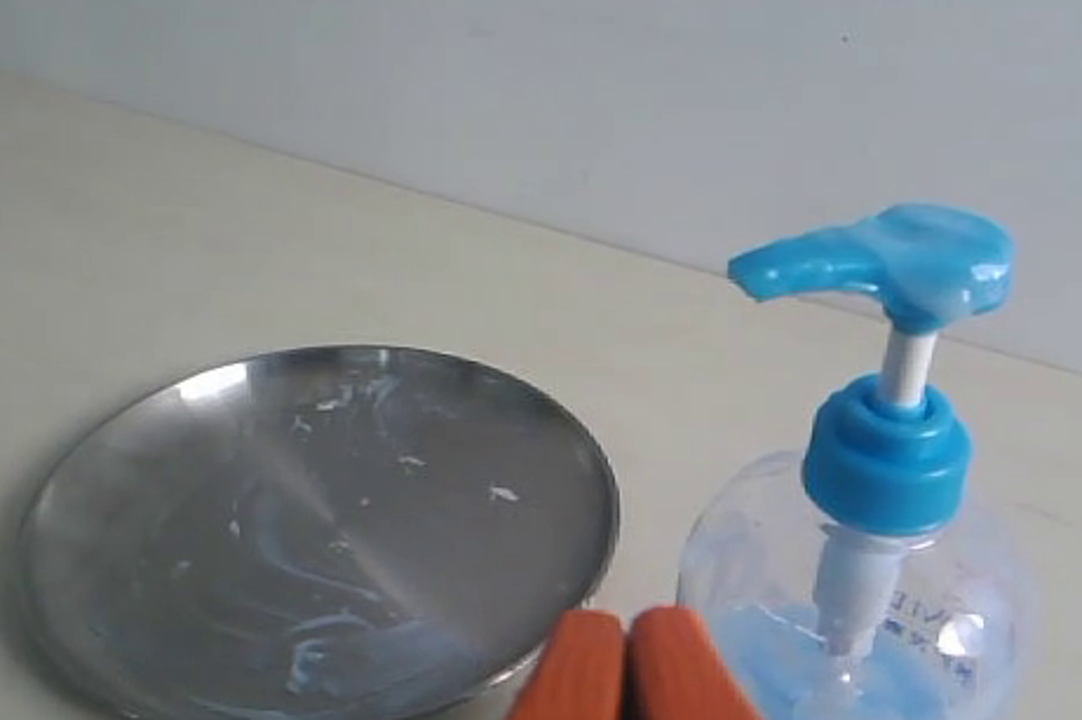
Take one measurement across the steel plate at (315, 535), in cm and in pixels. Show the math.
True span: about 25.6 cm
Opposite edges: (22, 568), (618, 519)
Apparent span = sqrt((618 - 22)^2 + (568 - 519)^2) = 598 px
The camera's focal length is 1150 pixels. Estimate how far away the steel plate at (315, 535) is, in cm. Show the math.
Distance from the camera = focal length * true span / apparent span = 1150 * 25.6 / 598 = 49.2 cm
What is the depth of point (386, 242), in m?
0.768
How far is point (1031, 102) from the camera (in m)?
0.611
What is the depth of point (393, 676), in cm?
46.7
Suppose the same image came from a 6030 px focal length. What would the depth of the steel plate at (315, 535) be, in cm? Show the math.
Distance from the camera = focal length * true span / apparent span = 6030 * 25.6 / 598 = 258.1 cm
